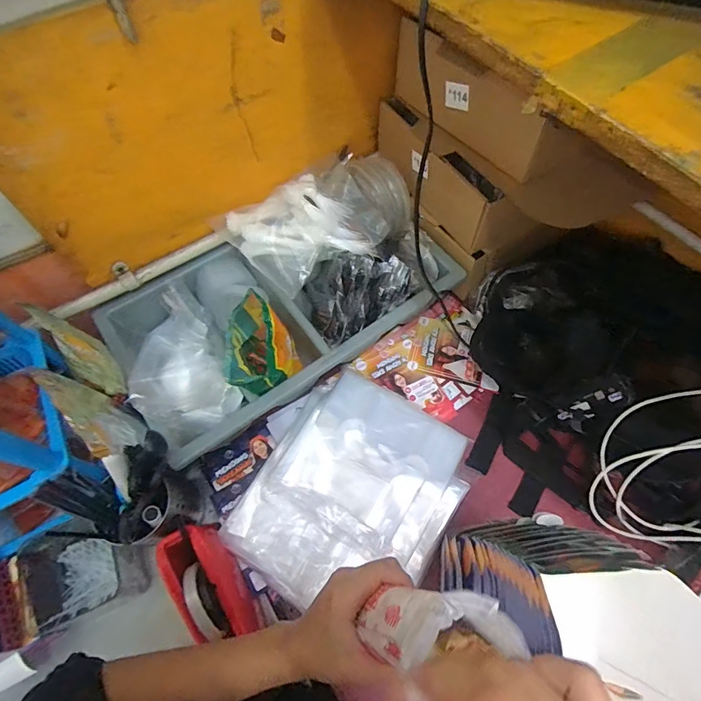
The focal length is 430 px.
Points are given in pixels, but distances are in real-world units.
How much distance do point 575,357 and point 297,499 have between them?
0.43 metres

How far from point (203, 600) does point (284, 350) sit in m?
0.31

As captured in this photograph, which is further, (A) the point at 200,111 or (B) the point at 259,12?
(A) the point at 200,111

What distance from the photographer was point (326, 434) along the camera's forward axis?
0.58 meters

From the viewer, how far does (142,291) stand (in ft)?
2.12

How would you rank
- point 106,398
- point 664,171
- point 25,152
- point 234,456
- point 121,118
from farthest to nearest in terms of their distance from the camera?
point 234,456 > point 106,398 > point 121,118 > point 25,152 > point 664,171

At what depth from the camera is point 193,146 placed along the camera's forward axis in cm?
56.1

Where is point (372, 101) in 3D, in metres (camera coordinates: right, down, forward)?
(0.035, -0.394, 0.675)

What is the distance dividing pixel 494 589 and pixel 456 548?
8.7 cm

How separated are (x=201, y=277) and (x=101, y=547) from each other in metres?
0.42

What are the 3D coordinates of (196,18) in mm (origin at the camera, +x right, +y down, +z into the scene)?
(-165, -357, 458)

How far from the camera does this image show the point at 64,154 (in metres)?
0.47

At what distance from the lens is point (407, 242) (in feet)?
2.16

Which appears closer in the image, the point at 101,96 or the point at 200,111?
the point at 101,96

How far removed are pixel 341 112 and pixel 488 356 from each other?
1.454 feet

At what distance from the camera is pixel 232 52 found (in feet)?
1.64

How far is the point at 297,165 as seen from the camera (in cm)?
68.7

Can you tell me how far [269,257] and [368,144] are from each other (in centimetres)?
28.2

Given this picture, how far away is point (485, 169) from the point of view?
0.58 m

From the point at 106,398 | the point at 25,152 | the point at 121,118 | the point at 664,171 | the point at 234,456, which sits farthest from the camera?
the point at 234,456

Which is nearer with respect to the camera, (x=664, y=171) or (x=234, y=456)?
(x=664, y=171)

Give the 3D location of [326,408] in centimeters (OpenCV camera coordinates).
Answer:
(-3.4, 8.2, 60.2)

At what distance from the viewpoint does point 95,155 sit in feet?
1.61
